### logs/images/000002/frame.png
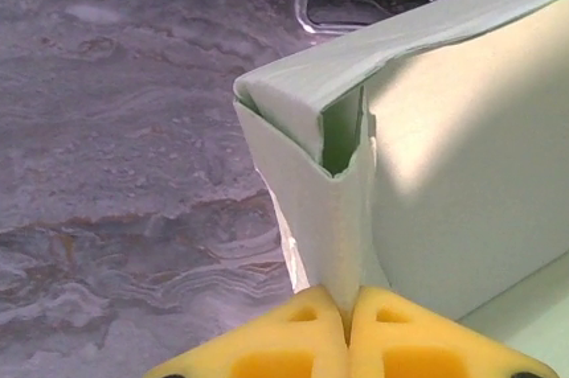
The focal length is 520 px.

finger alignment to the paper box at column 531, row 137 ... Right by 2.1 inches and up by 0.1 inches
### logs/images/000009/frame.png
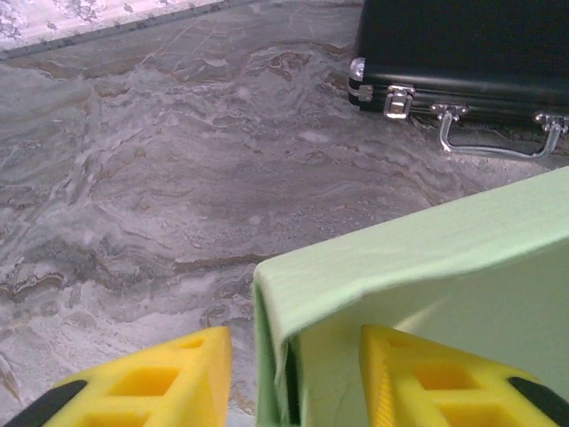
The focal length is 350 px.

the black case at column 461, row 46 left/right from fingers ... Right by 6.3 inches
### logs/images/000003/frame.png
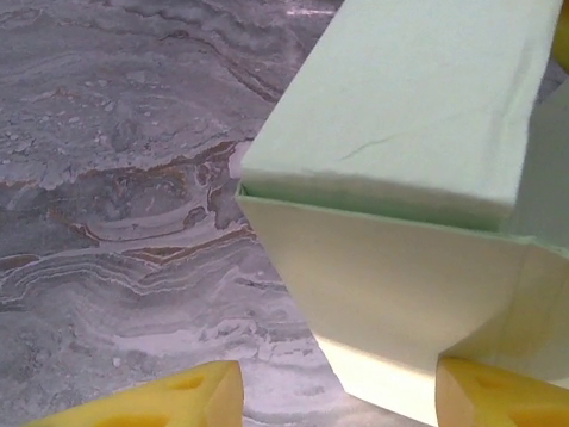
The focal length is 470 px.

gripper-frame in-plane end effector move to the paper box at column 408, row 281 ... Right by 0.4 inches and up by 1.2 inches
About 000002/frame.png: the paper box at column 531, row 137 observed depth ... 6.0 inches
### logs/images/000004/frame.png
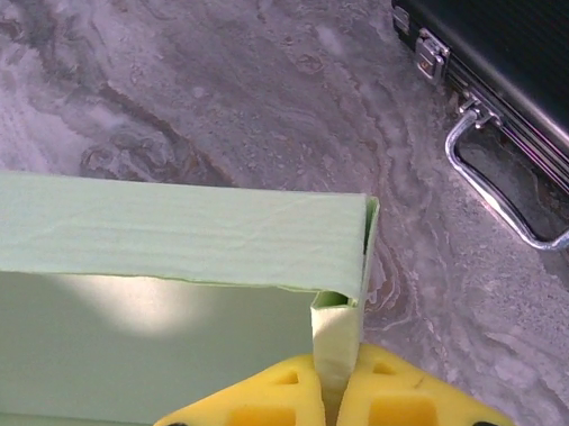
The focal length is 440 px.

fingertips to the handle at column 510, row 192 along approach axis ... 8.0 inches
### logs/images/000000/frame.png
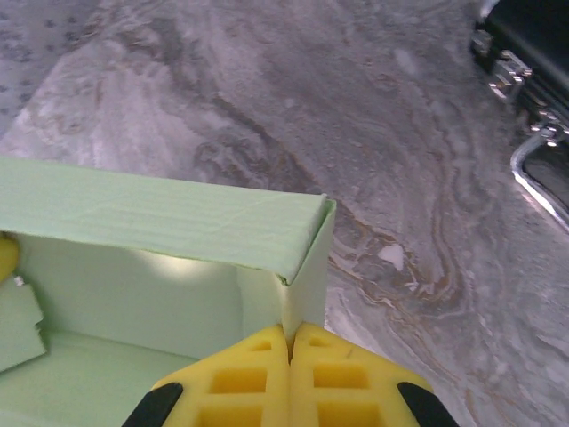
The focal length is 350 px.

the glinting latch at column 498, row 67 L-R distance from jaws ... Right by 6.1 inches
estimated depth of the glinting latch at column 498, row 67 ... 9.8 inches
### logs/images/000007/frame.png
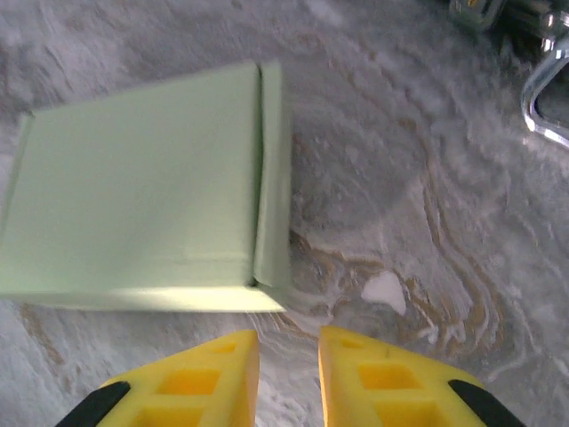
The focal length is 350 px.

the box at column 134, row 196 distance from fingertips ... 4.0 inches
